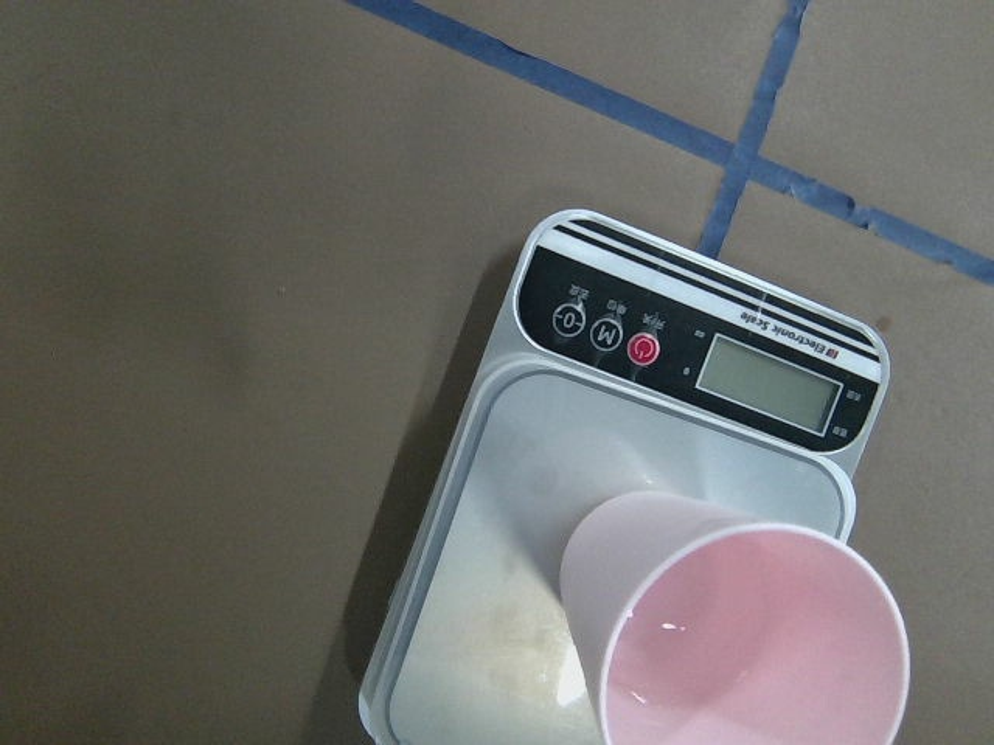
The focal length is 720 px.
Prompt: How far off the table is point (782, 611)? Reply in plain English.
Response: Measured up from the table, point (782, 611) is at 7.1 cm.

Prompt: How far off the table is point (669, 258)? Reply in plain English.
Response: Measured up from the table, point (669, 258) is at 1.8 cm.

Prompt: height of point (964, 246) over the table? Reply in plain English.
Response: Measured up from the table, point (964, 246) is at 0.0 cm.

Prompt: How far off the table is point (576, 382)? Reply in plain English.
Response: Relative to the table, the height of point (576, 382) is 3.3 cm.

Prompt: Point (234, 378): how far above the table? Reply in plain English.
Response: Measured up from the table, point (234, 378) is at 0.0 cm.

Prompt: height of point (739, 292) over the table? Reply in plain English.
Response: Measured up from the table, point (739, 292) is at 1.8 cm.

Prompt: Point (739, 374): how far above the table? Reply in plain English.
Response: Measured up from the table, point (739, 374) is at 1.9 cm.

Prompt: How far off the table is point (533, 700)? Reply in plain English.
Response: Relative to the table, the height of point (533, 700) is 3.5 cm.

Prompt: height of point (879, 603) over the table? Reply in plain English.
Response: Point (879, 603) is 11.5 cm above the table.

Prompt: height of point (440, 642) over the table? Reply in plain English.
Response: Relative to the table, the height of point (440, 642) is 3.5 cm.

